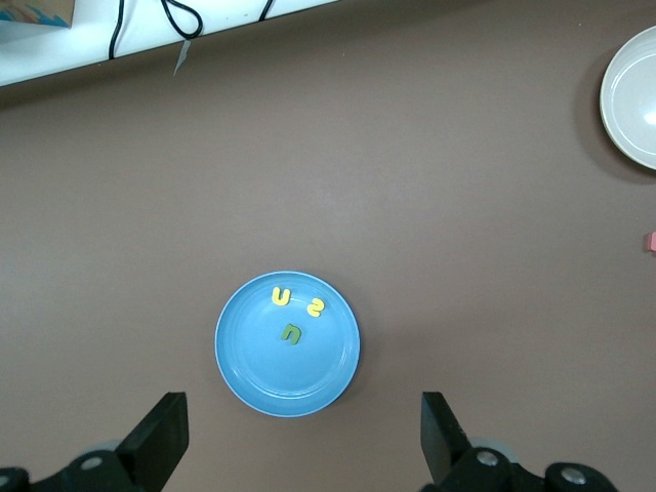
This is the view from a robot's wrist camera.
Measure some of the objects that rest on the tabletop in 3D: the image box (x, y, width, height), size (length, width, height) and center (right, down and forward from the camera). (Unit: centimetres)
- blue plate: [215, 272, 145, 145]; [19.4, 19.3, 1.8]; [-5.6, 13.5, 55.2] cm

